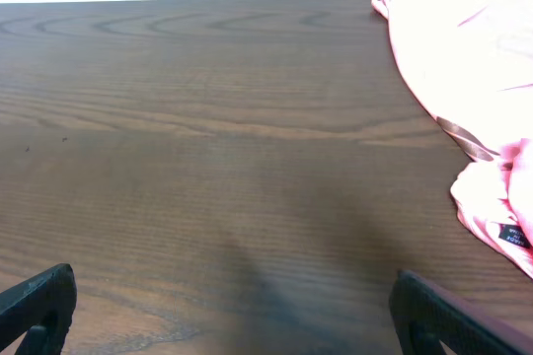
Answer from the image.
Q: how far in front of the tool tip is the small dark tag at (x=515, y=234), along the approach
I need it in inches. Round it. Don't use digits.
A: Four inches.
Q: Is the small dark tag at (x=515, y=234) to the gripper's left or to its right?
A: Right.
